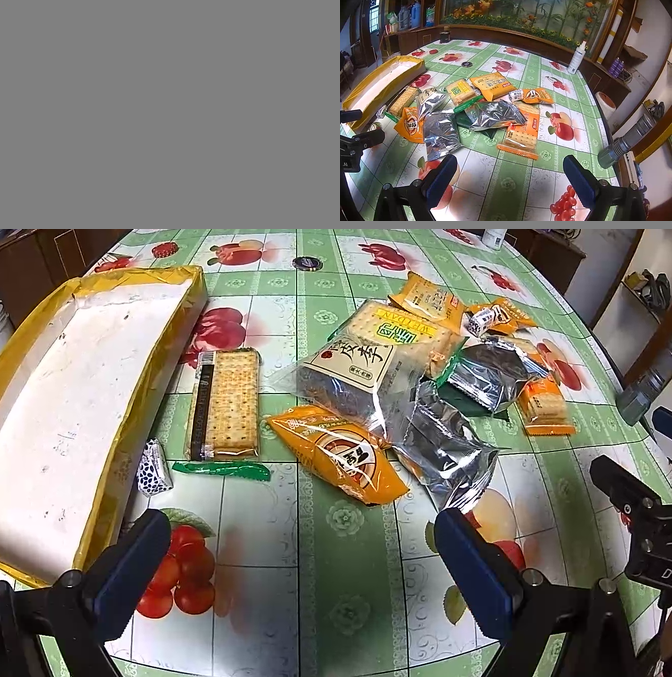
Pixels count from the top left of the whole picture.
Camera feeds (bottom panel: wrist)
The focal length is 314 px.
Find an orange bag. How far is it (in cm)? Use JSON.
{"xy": [342, 455], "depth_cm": 18.6}
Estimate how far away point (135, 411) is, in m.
0.17
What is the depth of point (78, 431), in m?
0.20
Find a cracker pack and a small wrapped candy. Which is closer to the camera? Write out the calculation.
Cracker pack: at (224, 405), depth ~ 20.2 cm
Small wrapped candy: at (153, 467), depth ~ 17.6 cm
Comparison: 17.6 < 20.2
Answer: small wrapped candy
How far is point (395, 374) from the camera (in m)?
0.19
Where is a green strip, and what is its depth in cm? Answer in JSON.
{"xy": [221, 469], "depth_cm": 18.2}
